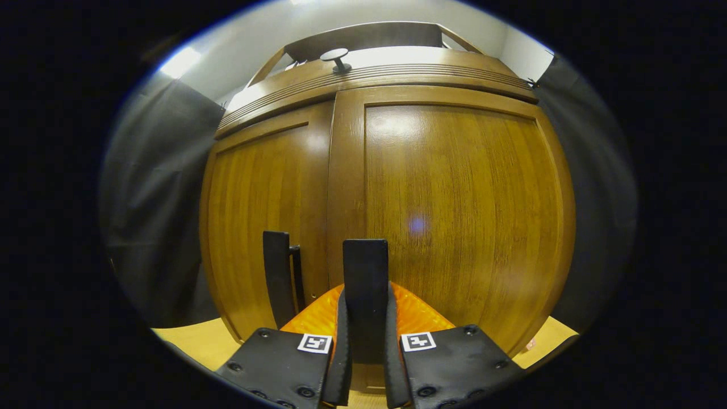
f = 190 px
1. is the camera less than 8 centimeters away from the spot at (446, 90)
No.
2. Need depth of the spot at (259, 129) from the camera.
~21.7 centimeters.
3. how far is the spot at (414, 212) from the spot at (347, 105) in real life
~15.4 centimeters.
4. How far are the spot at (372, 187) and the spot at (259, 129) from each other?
~20.9 centimeters.
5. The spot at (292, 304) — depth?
~14.9 centimeters.
